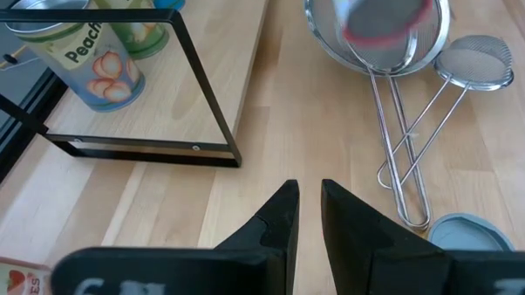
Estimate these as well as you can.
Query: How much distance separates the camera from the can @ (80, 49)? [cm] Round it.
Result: 24 cm
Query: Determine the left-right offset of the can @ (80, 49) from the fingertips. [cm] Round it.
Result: left: 19 cm
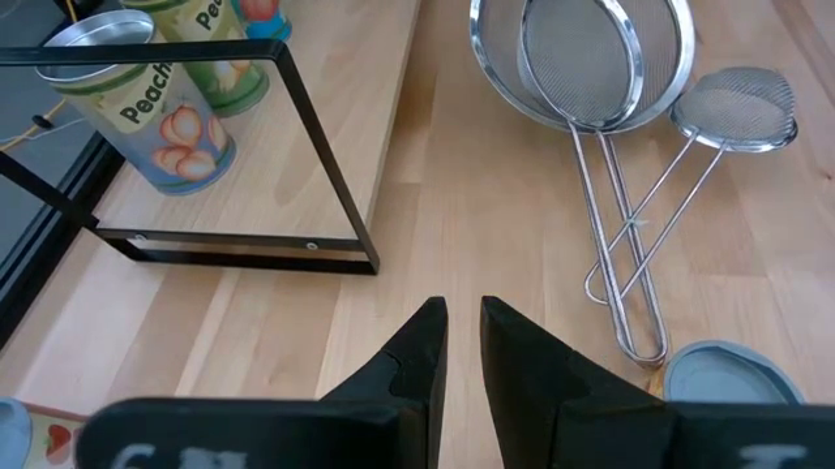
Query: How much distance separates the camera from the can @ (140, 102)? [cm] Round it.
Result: 25 cm
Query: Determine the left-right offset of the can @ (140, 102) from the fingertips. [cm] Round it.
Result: left: 18 cm
